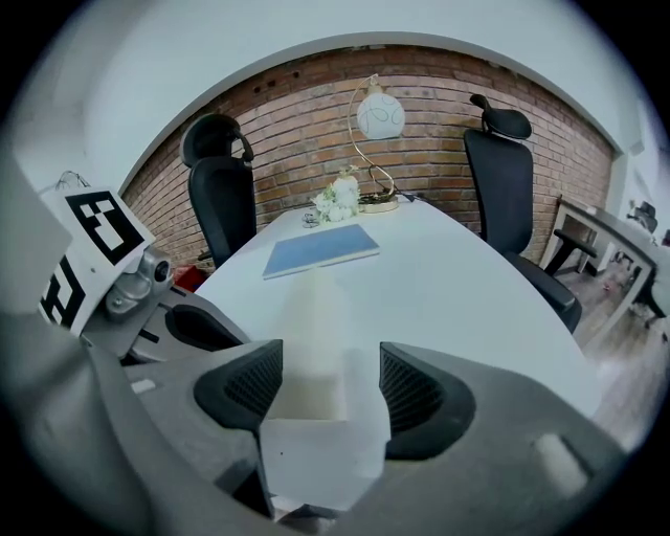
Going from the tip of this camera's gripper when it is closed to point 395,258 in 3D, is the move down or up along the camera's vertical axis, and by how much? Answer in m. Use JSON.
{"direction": "up", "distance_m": 0.067}

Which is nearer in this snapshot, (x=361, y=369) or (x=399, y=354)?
(x=399, y=354)

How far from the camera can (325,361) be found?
135mm

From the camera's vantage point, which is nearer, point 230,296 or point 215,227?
point 230,296

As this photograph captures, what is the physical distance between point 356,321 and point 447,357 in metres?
0.116

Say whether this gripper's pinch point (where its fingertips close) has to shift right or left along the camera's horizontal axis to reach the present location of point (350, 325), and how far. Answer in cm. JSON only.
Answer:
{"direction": "right", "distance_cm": 2.8}

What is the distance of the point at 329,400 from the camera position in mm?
106

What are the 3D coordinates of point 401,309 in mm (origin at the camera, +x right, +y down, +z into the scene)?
(80, 49, 168)

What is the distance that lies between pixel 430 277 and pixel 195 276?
1.402 metres

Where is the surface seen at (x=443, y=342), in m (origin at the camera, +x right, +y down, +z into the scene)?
(0.106, 0.072, 0.123)

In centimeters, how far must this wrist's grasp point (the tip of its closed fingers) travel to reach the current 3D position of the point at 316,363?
4.8

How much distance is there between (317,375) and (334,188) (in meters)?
0.440

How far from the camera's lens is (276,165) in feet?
2.208

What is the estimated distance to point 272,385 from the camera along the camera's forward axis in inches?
3.09

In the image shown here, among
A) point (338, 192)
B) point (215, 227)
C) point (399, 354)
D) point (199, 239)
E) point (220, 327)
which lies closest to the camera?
point (399, 354)

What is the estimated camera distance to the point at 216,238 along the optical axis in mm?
353

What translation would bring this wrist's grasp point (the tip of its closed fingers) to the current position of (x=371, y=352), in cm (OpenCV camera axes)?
(4.4, 2.7, 2.8)

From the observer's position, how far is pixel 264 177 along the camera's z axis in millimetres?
708

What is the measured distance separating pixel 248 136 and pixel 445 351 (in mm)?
996

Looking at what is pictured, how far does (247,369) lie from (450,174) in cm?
92.6

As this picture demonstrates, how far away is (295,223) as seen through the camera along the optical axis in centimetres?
53.2

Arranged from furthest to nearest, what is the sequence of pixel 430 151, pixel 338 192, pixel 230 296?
pixel 430 151 → pixel 338 192 → pixel 230 296

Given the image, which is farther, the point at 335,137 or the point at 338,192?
the point at 335,137

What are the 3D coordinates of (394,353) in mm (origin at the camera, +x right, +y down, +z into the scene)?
(32, 44, 71)

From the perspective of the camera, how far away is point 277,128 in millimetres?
571

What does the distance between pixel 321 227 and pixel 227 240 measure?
0.267 m

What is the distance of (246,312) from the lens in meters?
0.209
